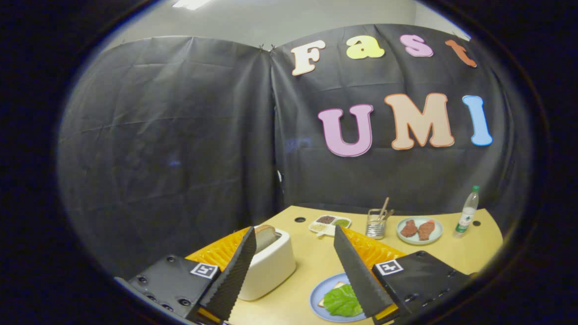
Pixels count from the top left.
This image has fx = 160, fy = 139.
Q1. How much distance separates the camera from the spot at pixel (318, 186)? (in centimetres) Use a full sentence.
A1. In this image, the depth of the spot at pixel (318, 186) is roughly 100.5 cm.

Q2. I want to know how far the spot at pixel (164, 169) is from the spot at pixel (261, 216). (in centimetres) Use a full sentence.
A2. In the real scene, the spot at pixel (164, 169) and the spot at pixel (261, 216) are separated by 67.8 cm, point to point.

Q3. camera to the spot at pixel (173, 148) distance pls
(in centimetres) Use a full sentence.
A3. The distance between the camera and the spot at pixel (173, 148) comes out to 64.7 cm.

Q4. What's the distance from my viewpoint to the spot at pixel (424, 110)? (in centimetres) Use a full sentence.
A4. From the lens, the spot at pixel (424, 110) is about 57.4 cm away.

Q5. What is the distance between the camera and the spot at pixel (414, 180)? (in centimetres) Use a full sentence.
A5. The camera is separated from the spot at pixel (414, 180) by 65.3 cm.

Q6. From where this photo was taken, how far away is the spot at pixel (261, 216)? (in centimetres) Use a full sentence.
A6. Along the camera's viewing axis, the spot at pixel (261, 216) is 99.4 cm out.

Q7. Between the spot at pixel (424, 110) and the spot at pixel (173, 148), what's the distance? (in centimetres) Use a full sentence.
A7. distance from the spot at pixel (424, 110) to the spot at pixel (173, 148) is roughly 128.7 cm

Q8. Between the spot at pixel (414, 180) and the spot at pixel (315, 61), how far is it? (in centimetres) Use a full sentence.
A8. A string stretched from the spot at pixel (315, 61) to the spot at pixel (414, 180) would measure 107.5 cm.

